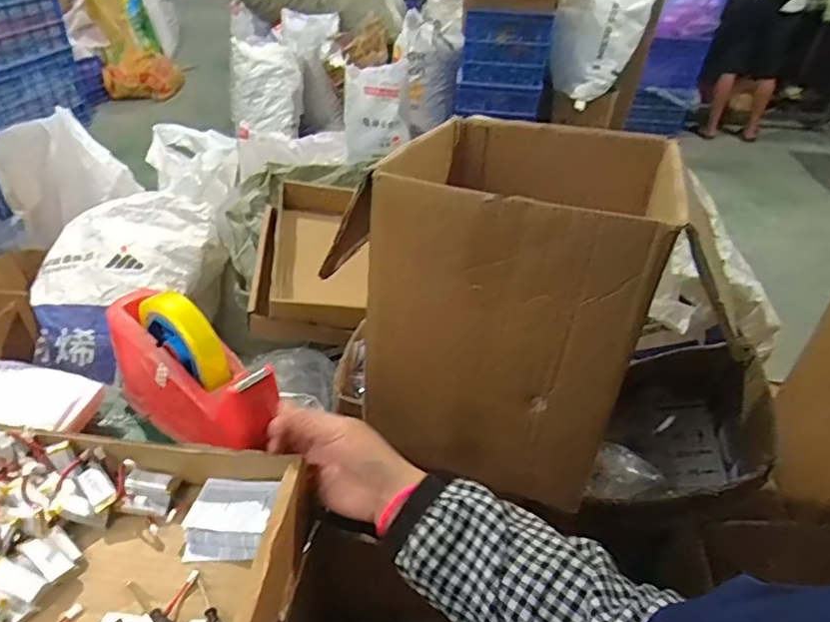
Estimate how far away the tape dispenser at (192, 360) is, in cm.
50.2
